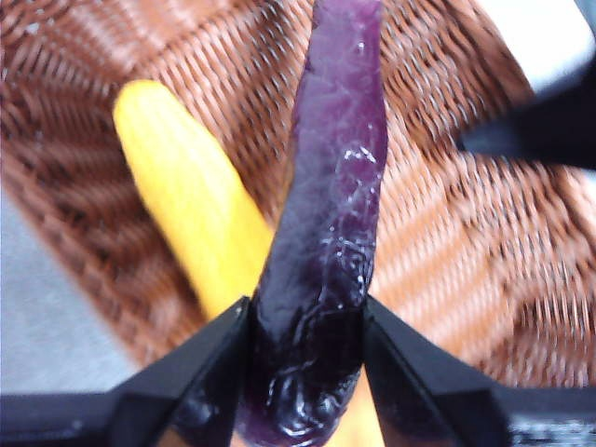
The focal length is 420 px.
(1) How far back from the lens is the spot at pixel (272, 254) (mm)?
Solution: 116mm
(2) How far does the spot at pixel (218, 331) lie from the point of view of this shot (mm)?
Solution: 94mm
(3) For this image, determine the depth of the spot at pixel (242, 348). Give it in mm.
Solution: 104mm
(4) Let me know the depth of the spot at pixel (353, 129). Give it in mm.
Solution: 123mm
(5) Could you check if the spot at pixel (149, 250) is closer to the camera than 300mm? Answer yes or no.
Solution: yes
